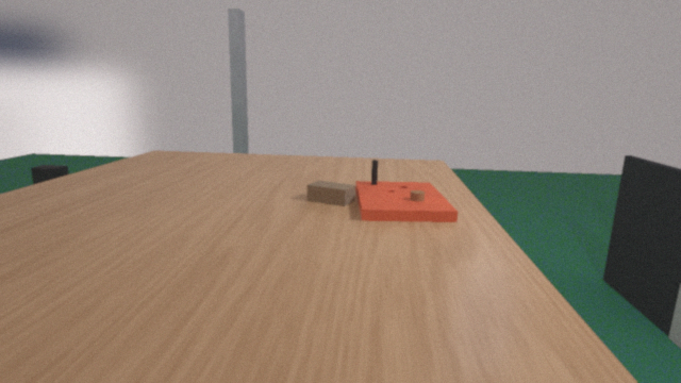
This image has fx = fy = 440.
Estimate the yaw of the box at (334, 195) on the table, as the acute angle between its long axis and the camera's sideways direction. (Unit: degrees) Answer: 26°
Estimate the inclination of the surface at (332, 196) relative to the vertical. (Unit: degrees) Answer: 0°
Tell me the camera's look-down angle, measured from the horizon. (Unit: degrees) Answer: 14°
